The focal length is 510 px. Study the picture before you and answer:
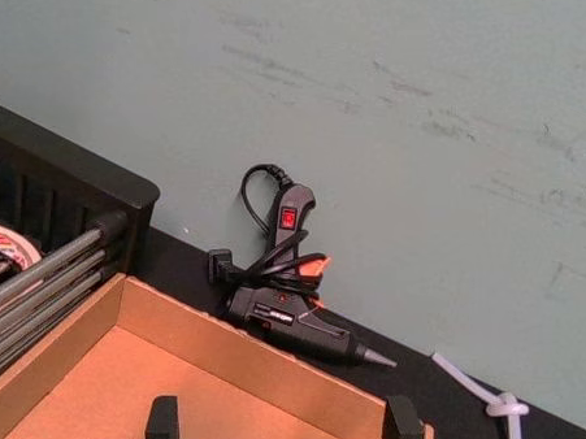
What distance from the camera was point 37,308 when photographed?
0.787ft

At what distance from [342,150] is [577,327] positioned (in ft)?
0.663

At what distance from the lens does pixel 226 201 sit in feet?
1.295

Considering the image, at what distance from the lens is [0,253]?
315mm

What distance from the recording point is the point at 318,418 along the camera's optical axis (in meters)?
0.298

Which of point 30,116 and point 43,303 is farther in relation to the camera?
point 30,116

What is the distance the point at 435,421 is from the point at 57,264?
0.259 metres

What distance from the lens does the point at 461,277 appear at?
1.192 feet

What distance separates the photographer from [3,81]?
41.5cm

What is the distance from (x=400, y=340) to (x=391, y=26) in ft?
0.742

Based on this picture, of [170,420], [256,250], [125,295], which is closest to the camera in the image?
[170,420]

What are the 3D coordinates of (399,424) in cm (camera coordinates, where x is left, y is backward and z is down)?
(-3.5, -16.5, 6.7)

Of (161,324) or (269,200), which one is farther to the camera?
(269,200)

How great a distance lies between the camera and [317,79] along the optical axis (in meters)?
0.340

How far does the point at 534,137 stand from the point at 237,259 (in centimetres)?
22.7

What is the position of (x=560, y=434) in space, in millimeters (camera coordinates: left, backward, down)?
(-195, -371, 157)

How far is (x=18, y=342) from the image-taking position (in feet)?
0.761

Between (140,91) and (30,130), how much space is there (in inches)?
3.67

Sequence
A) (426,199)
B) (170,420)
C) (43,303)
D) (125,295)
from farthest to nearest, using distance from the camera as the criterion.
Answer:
1. (426,199)
2. (125,295)
3. (43,303)
4. (170,420)

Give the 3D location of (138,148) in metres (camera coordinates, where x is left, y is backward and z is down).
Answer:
(0.122, -0.401, -0.055)

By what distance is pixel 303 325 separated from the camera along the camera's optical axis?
1.122 feet

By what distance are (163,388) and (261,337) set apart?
84 millimetres

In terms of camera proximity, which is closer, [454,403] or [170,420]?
[170,420]
